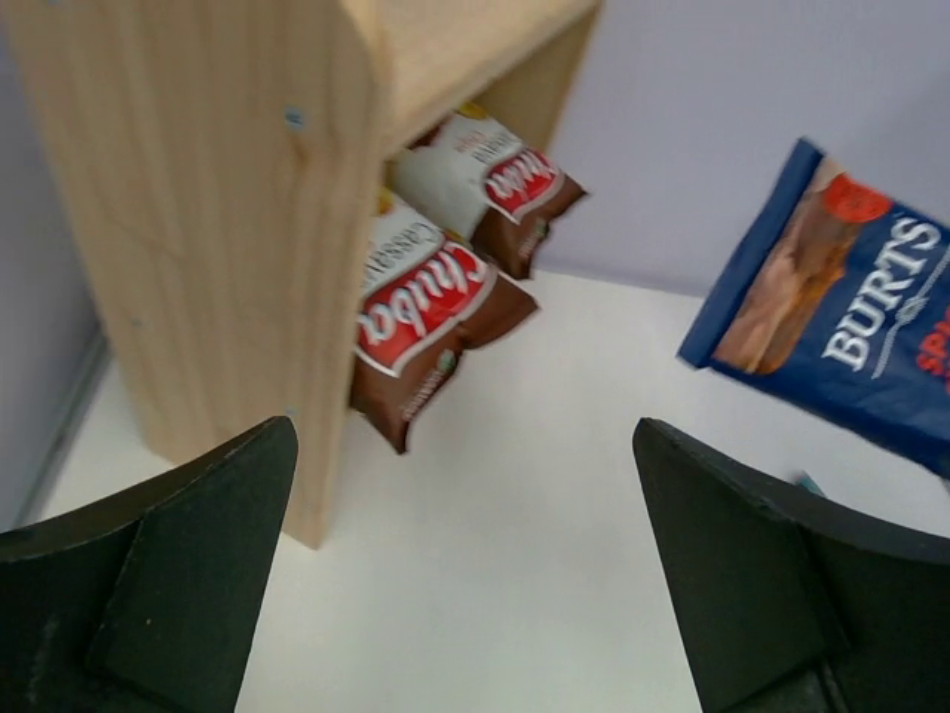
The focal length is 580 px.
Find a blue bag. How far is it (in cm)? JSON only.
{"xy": [826, 311], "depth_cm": 28.3}
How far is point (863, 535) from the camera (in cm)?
7.7
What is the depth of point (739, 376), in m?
0.300
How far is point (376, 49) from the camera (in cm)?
20.6
